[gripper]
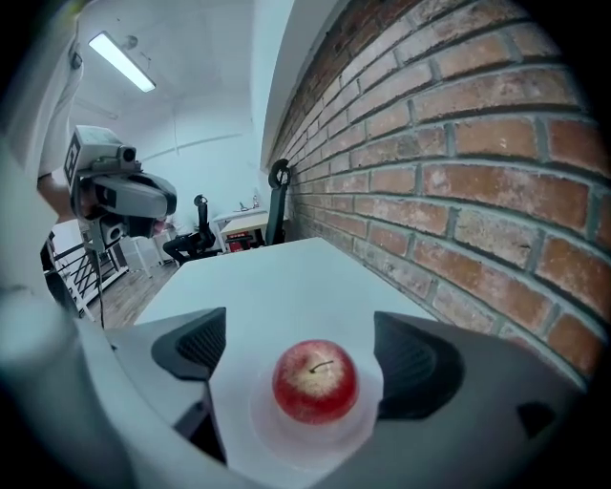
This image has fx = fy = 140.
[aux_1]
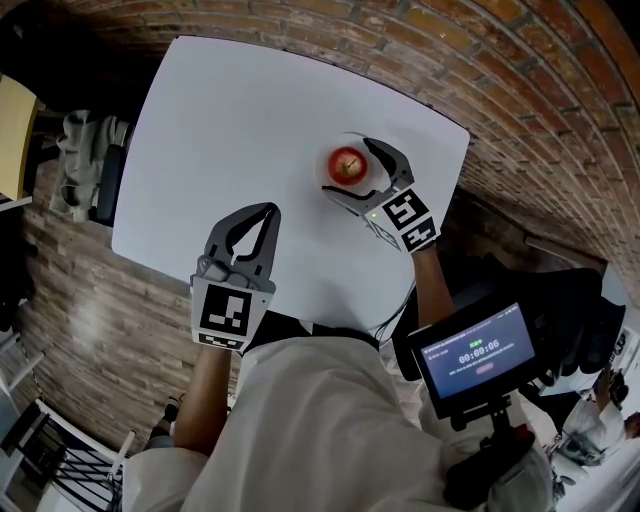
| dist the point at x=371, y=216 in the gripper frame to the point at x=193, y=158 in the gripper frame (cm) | 285.5 |
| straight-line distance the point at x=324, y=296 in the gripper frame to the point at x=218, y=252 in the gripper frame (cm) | 236.2 |
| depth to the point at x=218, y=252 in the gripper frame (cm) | 218.0 |
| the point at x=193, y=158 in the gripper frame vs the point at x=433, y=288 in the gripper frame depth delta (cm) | 166.4 |
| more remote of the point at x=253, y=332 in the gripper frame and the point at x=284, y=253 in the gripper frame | point at x=284, y=253 in the gripper frame |
